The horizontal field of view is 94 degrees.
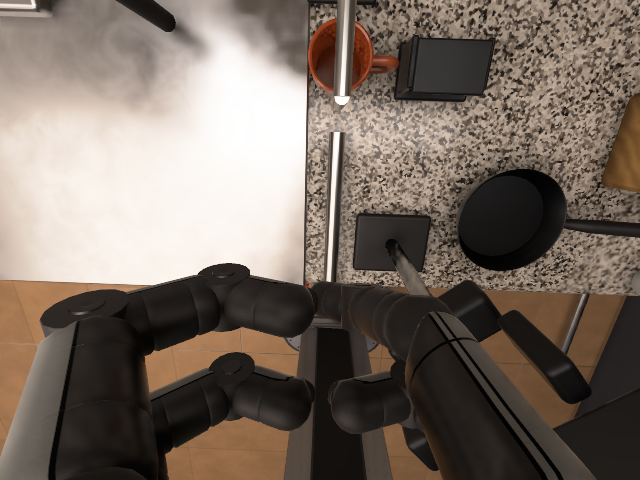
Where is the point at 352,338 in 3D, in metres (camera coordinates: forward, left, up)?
(1.258, -0.137, -0.416)

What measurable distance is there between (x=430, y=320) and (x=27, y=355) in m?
2.504

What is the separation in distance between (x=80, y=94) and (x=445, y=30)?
51.7 centimetres

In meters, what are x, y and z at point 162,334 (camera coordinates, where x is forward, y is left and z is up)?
(0.077, 0.041, -0.024)

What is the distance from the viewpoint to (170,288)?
0.268ft

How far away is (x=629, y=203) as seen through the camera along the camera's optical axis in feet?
1.545

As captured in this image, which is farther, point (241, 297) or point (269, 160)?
point (269, 160)

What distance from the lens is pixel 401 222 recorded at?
473 mm

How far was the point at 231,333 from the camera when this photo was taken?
1.666m

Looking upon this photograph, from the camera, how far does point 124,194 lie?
47.6 centimetres

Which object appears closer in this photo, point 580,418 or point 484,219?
point 580,418

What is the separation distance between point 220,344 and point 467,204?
5.241 feet

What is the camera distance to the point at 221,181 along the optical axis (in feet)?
1.527

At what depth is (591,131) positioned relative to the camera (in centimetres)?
43.6

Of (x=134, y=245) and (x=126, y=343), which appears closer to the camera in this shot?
(x=126, y=343)

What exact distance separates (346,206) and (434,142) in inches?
6.37

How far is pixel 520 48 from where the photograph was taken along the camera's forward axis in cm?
40.3

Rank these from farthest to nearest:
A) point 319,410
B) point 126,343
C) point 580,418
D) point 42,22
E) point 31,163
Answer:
point 319,410 > point 31,163 > point 42,22 > point 580,418 > point 126,343

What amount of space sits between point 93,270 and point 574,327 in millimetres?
2058

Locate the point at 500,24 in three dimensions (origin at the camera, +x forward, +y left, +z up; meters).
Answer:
(0.394, -0.239, 0.285)

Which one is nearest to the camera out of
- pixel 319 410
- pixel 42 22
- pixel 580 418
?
pixel 580 418

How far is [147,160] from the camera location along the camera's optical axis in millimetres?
457

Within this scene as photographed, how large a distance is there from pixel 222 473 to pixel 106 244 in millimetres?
2259
